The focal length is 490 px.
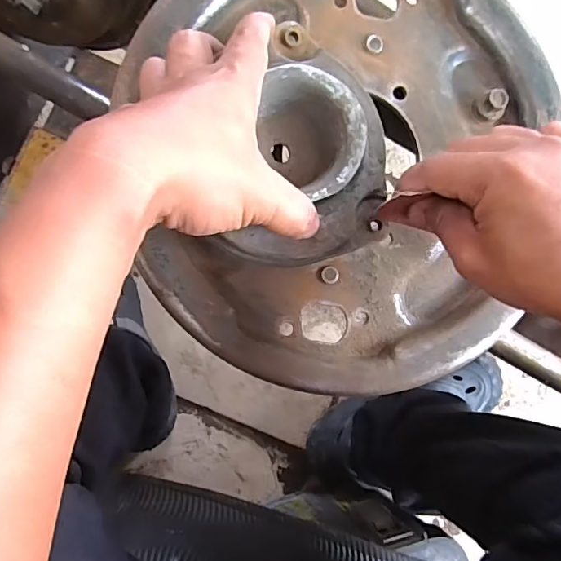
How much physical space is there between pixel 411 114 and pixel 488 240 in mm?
133

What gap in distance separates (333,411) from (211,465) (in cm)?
17.8

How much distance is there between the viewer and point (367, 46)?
1.114 feet

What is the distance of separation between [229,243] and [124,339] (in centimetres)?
25.4

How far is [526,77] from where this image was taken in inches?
13.81

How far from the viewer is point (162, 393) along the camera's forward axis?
0.528 m

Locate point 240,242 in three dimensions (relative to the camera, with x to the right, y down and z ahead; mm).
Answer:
(-23, -21, 280)

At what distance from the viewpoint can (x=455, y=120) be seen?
0.350 metres

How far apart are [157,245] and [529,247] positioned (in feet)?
0.648

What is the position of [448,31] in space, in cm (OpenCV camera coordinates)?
(11.2, -16.7, 35.2)

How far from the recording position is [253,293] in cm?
31.7

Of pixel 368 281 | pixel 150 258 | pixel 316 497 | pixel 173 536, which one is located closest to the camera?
pixel 150 258

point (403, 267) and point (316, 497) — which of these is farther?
point (316, 497)

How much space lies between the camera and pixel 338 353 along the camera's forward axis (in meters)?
0.319

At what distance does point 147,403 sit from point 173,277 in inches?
9.38

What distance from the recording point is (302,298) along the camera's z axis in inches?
12.67

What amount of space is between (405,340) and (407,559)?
0.254 meters

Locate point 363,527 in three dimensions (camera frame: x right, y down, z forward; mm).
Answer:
(82, 249, 486)

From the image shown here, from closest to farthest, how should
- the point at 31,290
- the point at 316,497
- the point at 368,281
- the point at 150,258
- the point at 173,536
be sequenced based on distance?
the point at 31,290 < the point at 150,258 < the point at 368,281 < the point at 173,536 < the point at 316,497

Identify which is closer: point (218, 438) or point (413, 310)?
point (413, 310)

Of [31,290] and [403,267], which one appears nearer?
[31,290]

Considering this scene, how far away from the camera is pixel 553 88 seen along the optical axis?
349mm

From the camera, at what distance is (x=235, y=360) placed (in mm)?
300
